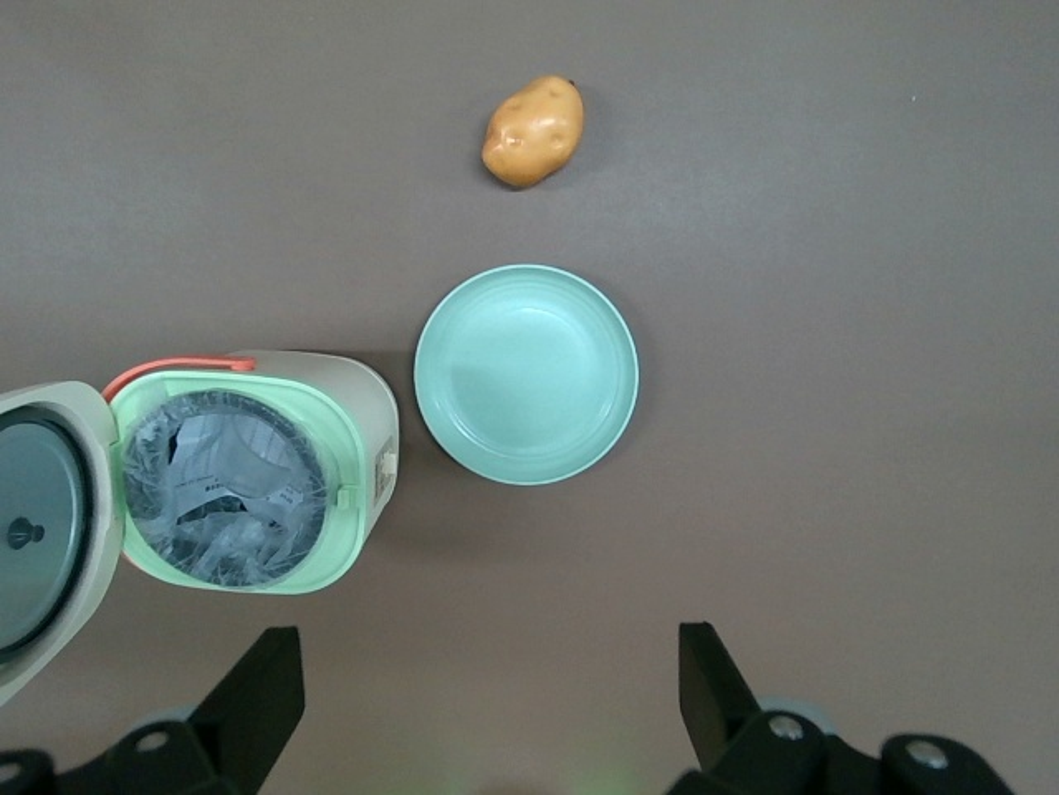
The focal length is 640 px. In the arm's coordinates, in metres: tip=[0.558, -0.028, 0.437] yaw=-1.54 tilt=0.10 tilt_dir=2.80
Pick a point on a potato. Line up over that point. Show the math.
Potato: pixel (535, 128)
Spot straight below the gripper: (544, 352)
Error right in the picture ≈ -0.002 m
Error up in the picture ≈ 0.184 m
Picture right, in the arm's axes = (cos(yaw), sin(yaw)) = (cos(-1.54), sin(-1.54)) = (0.031, -1.000)
Picture up, in the arm's axes = (-sin(yaw), cos(yaw)) = (1.000, 0.031)
Move = error right · picture right + error up · picture up = -0.002 · (0.031, -1.000) + 0.184 · (1.000, 0.031) = (0.184, 0.008) m
Target = tip + move = (0.558, -0.028) + (0.184, 0.008) = (0.742, -0.020) m
Distance to move = √(0.184² + 0.008²) = 0.184 m
Lined up already (within 0.02 m)? 0.184 ≥ 0.02, so no
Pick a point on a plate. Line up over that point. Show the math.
Plate: pixel (527, 371)
Spot straight below the gripper: (544, 352)
Error right in the picture ≈ -0.018 m
Error up in the picture ≈ -0.017 m
Picture right, in the arm's axes = (cos(yaw), sin(yaw)) = (cos(-1.54), sin(-1.54)) = (0.031, -1.000)
Picture up, in the arm's axes = (-sin(yaw), cos(yaw)) = (1.000, 0.031)
Move = error right · picture right + error up · picture up = -0.018 · (0.031, -1.000) + (-0.017) · (1.000, 0.031) = (-0.018, 0.017) m
Target = tip + move = (0.558, -0.028) + (-0.018, 0.017) = (0.540, -0.011) m
Distance to move = √((-0.018)² + 0.017²) = 0.025 m
Lined up already (within 0.02 m)? 0.025 ≥ 0.02, so no
